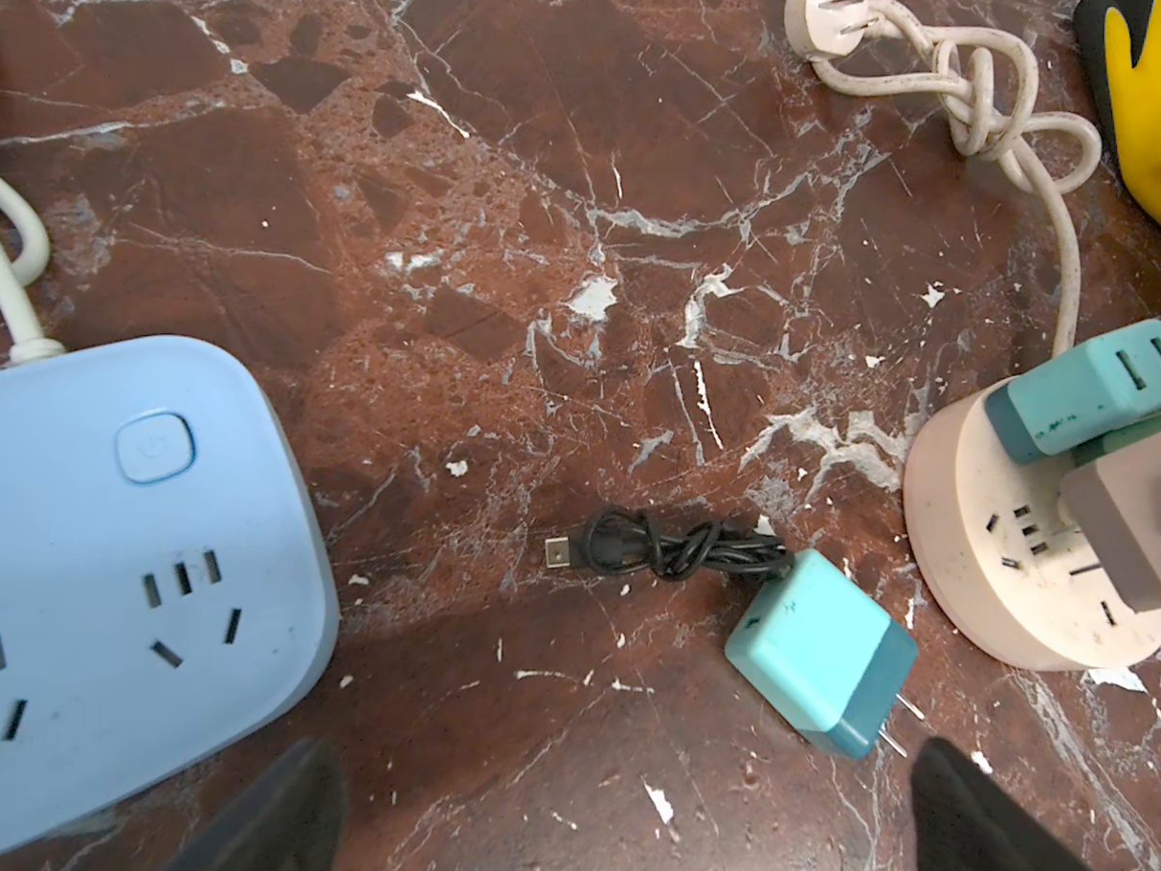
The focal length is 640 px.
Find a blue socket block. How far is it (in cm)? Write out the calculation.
Position in the image: (1124, 376)
Endpoints: (1071, 350), (1109, 431)
Size in the image = √((1109 − 1071)² + (431 − 350)²) = 89 px
Physical size ≈ 2.7 cm
Distance from the camera = focal length × physical size / size in the image = 640 × 2.7 / 89 = 19.4 cm
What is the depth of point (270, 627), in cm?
15.2
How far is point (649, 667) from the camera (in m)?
0.203
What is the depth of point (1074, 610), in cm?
21.9
